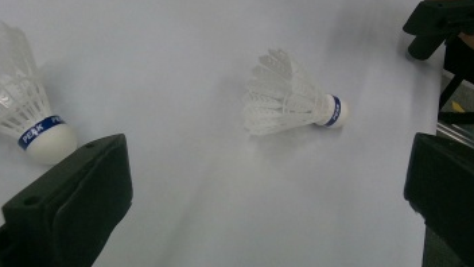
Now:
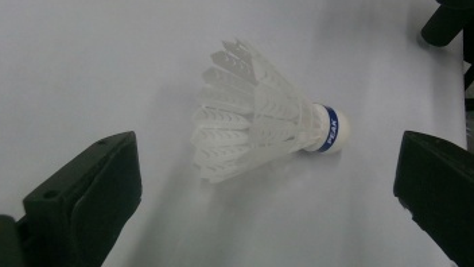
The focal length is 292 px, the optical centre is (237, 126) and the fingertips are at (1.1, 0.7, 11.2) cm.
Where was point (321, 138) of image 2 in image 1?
[328, 116]
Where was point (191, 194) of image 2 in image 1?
[242, 147]
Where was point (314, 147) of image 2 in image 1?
[323, 122]
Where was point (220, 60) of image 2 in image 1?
[264, 61]
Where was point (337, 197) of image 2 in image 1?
[338, 157]
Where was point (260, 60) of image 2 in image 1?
[294, 61]
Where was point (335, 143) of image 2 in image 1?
[338, 120]
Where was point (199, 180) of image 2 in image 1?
[248, 136]
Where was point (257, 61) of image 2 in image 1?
[293, 61]
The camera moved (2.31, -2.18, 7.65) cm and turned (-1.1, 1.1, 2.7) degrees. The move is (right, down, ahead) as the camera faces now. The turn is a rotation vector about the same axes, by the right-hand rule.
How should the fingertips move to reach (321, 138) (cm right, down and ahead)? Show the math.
Match in image 1: (328, 116)
Lens distortion: small
With the camera's turn undone = (328, 116) rotated by (1.1, -1.1, -2.7) degrees = (321, 106)
Disparity in y = 106 - 138 = -32 px
Pixels from centre = 106 - 126 = -20 px
Depth = (focal length * move down - pixels from centre * move ahead) / disparity = (292 * (-2.18) - (-20) * 7.65) / (-32) = (-636.56 - (-153)) / (-32) = -483.56 / (-32) = 15.1 cm
Right of the camera = (x - centre x) * depth / focal length = (321 - 237) * 15.1 / 292 = 4.3 cm
Down from the camera = (y - centre y) * depth / focal length = (138 - 126) * 15.1 / 292 = 0.6 cm
From the fingertips = (right, down, depth) - fingertips = (4.3, 0.6, 15.1) - (1.1, 0.7, 11.2) = (3.2, -0.1, 3.9) cm
Would the fingertips close on that exact spot? no
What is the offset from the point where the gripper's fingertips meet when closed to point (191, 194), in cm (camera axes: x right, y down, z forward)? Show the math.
Match in image 1: (242, 147)
Lens distortion: small
With the camera's turn undone = (242, 147) rotated by (1.1, -1.1, -2.7) degrees = (237, 141)
Disparity in y = 141 - 194 = -53 px
Pixels from centre = 141 - 126 = 15 px
Depth = (focal length * move down - pixels from centre * move ahead) / disparity = (292 * (-2.18) - 15 * 7.65) / (-53) = (-636.56 - 114.75) / (-53) = -751.31 / (-53) = 14.2 cm
Right of the camera = (x - centre x) * depth / focal length = (191 - 237) * 14.2 / 292 = -2.2 cm
Down from the camera = (y - centre y) * depth / focal length = (194 - 126) * 14.2 / 292 = 3.3 cm
From the fingertips = (right, down, depth) - fingertips = (-2.2, 3.3, 14.2) - (1.1, 0.7, 11.2) = (-3.3, 2.6, 3.0) cm
Would the fingertips close on that exact spot? no
